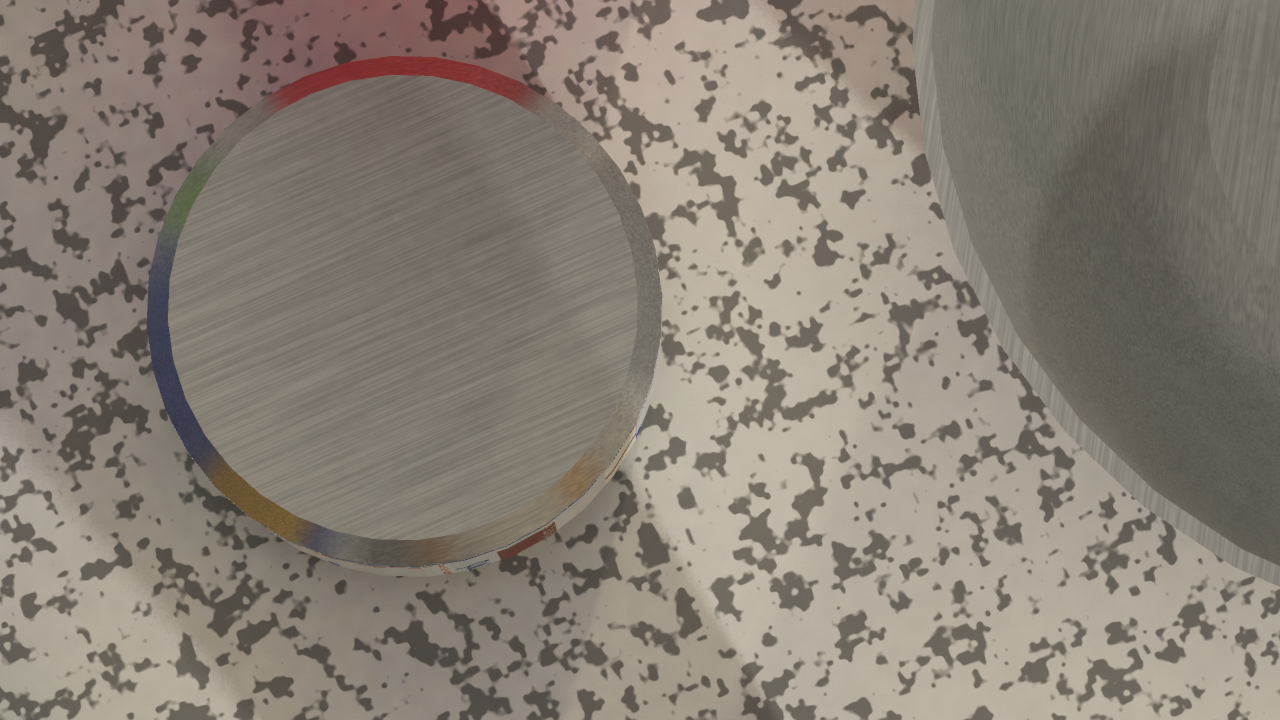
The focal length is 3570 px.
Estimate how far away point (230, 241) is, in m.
0.586
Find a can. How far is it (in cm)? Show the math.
Position in the image: (406, 315)
Opposite edges: (397, 575), (412, 57)
Size in pixels = sqrt((412 - 397)^2 + (575 - 57)^2) = 518 px
True size: about 8.6 cm
Distance from the camera = focal length * true size / size in pixels = 3570 * 8.6 / 518 = 59.3 cm
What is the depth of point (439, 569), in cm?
59.6
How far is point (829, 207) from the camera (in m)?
0.622
